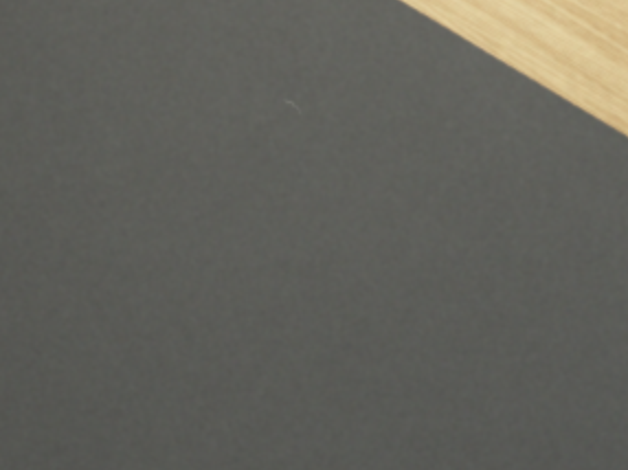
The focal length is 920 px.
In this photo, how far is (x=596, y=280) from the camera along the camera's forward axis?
0.796 feet

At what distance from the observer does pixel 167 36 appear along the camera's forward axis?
0.729ft

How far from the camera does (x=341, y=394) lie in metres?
0.21

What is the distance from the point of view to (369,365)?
0.700ft

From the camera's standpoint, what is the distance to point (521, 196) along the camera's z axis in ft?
0.80

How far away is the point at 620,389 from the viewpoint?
235mm

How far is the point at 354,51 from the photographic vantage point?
0.24 metres

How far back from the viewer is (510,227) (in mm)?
239

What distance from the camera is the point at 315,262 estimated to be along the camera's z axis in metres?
0.22
